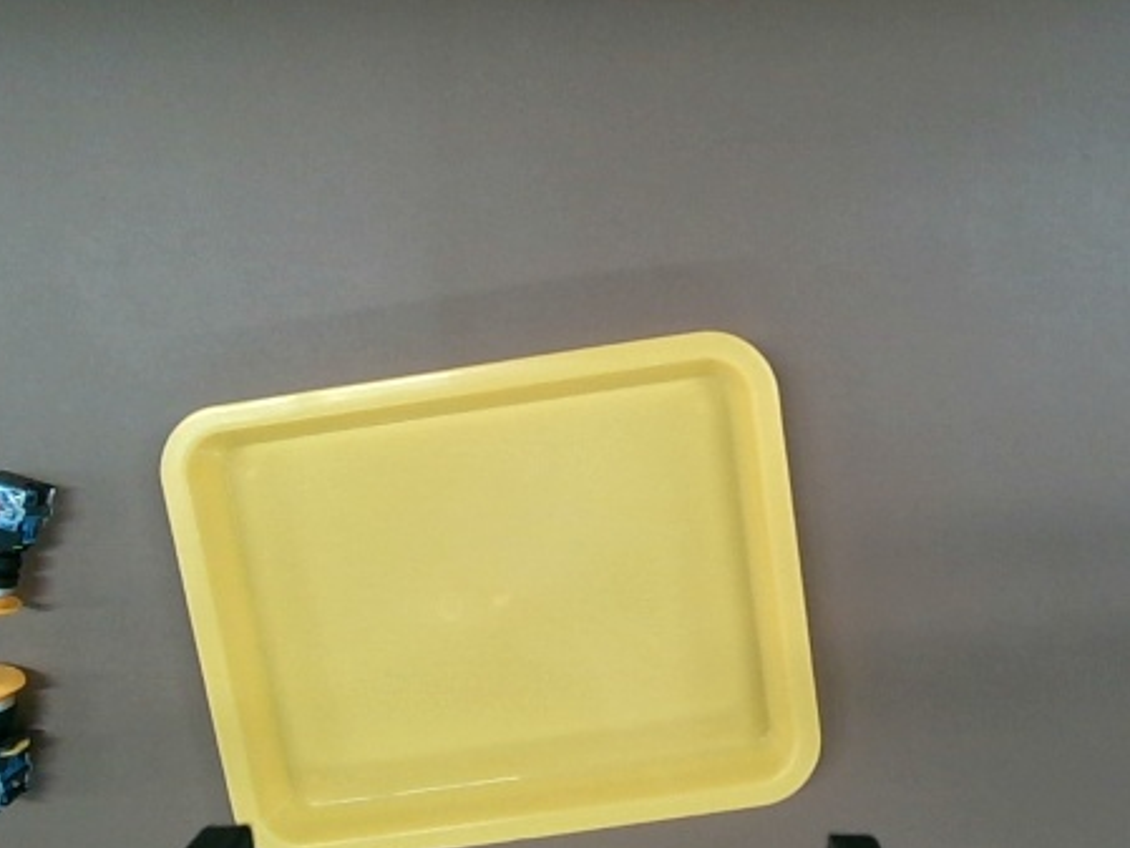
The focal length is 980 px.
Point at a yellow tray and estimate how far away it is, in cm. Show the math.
Location: (494, 595)
Edge pixels: (197, 647), (797, 558)
Size in pixels = sqrt((797 - 197)^2 + (647 - 558)^2) = 607 px
Actual size: about 33.6 cm
Distance = focal length * actual size / size in pixels = 980 * 33.6 / 607 = 54.2 cm
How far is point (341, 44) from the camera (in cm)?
52.0
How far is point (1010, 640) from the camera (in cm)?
55.8
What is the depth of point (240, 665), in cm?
54.7
